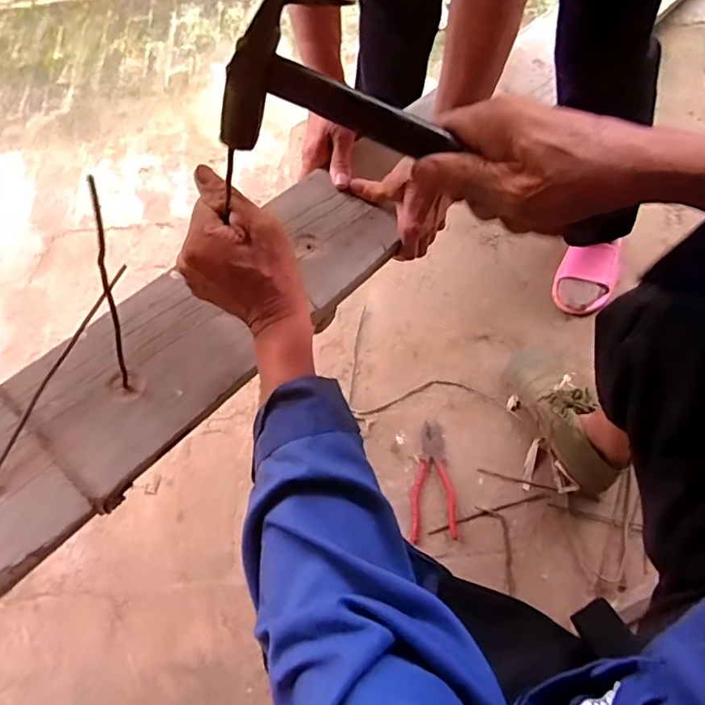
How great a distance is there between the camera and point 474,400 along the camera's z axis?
89.7 centimetres

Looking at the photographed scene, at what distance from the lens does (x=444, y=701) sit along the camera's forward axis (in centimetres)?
27.6

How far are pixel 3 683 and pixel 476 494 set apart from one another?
0.775m

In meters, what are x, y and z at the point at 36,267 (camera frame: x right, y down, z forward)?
(-0.644, -0.174, 1.103)

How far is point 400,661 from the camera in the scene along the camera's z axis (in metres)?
0.298

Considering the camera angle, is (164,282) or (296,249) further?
(296,249)

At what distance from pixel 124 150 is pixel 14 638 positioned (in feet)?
3.127

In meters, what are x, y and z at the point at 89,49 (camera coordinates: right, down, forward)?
(-0.643, -0.744, 1.294)

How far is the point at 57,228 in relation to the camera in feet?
3.708

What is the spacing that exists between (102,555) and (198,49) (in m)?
1.121

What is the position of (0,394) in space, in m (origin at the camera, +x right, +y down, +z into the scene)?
(-0.266, 0.031, 0.416)

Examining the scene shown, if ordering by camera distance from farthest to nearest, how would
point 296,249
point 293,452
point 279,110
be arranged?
1. point 279,110
2. point 296,249
3. point 293,452

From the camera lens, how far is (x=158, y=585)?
0.873 m

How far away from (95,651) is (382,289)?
0.745m

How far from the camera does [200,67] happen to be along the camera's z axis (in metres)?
1.240

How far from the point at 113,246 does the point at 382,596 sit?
1.007 metres

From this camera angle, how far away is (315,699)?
0.928 ft

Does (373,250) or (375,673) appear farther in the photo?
(373,250)

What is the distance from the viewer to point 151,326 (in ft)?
1.534

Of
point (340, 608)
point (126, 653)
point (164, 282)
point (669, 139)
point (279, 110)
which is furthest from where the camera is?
point (279, 110)

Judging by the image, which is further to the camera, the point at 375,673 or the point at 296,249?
the point at 296,249

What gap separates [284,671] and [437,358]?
0.674m

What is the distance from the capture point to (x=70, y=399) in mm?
425
